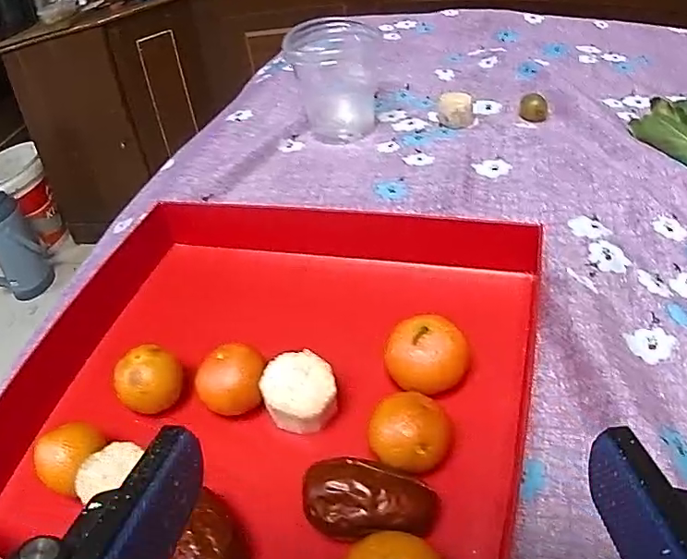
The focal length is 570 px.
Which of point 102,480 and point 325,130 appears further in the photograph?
point 325,130

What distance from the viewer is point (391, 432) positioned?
0.667ft

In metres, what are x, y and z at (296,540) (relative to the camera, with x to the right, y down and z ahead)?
(-0.019, 0.099, 0.200)

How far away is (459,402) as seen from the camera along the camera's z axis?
0.24m

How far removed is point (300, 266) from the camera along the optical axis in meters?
0.33

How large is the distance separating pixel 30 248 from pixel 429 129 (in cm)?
153.5

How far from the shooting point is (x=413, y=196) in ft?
1.21

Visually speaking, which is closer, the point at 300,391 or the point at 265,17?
the point at 300,391

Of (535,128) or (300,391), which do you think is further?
(535,128)

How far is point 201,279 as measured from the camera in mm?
332

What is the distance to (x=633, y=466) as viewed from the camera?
9.0 centimetres

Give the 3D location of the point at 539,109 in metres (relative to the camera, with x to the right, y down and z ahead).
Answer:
(0.157, -0.138, 0.425)

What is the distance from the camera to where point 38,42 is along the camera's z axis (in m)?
1.30

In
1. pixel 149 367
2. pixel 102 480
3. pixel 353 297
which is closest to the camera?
pixel 102 480

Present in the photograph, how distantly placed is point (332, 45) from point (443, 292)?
22.0cm

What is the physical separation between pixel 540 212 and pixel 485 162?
7.2cm

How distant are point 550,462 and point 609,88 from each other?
397 mm

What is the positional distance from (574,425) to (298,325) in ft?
0.47

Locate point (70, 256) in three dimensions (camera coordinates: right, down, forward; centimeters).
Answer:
(-90.8, -7.5, 173.0)

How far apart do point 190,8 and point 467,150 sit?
4.051ft

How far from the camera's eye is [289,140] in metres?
0.45

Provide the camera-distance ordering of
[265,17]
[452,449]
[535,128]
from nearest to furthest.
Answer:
[452,449], [535,128], [265,17]

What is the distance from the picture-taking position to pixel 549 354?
0.25 m
